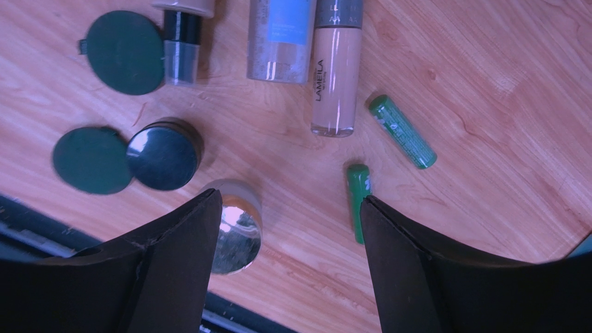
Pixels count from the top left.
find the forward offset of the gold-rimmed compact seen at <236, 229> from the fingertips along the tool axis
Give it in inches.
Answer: roughly 0.5 inches
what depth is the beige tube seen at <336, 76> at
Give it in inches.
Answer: roughly 7.6 inches
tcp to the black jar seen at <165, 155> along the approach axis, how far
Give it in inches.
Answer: roughly 1.8 inches
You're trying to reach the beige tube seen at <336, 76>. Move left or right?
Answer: right
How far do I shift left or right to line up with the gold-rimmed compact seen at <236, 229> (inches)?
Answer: 1.5 inches to the left
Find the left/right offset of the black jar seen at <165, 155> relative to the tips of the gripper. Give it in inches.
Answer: 3.2 inches to the left
